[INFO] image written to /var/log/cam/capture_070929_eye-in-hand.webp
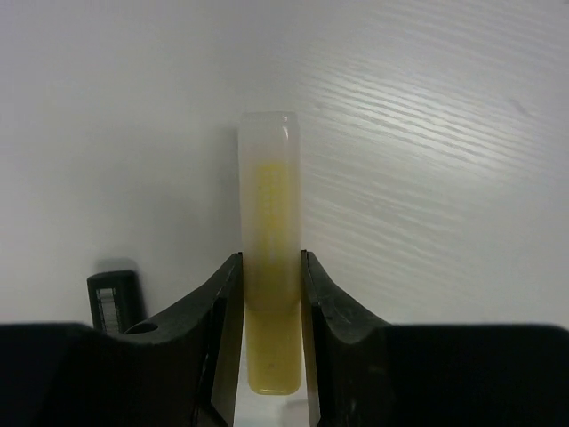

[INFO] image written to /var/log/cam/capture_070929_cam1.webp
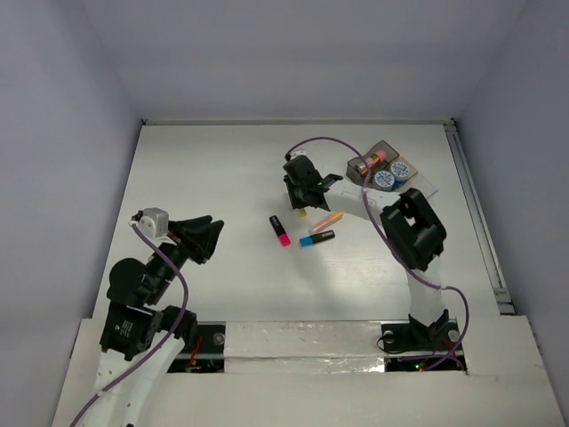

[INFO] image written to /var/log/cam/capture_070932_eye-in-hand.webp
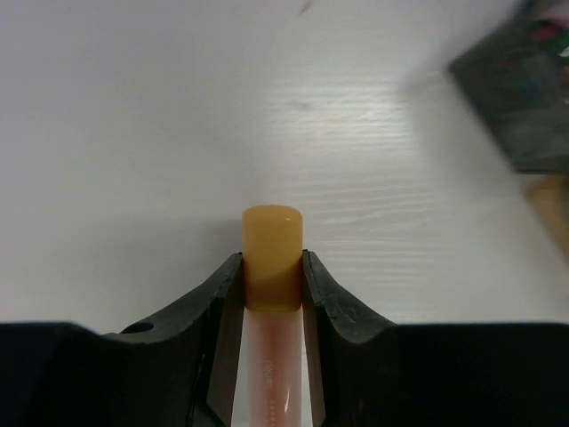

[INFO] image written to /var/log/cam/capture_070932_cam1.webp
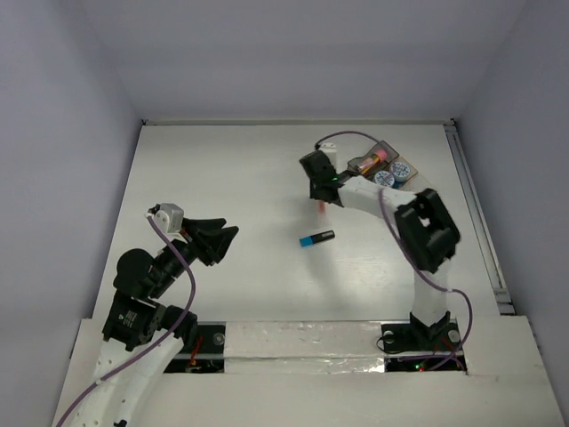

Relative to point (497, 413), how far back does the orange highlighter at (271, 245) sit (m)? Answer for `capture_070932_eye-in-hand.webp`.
0.102 m
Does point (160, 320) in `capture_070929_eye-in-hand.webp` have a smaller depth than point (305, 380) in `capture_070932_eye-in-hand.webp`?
yes
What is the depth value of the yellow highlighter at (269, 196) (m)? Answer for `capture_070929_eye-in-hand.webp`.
0.139 m
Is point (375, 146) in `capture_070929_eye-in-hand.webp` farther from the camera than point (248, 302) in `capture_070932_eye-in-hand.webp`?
yes
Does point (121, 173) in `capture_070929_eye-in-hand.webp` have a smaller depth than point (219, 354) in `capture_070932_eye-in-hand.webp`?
no
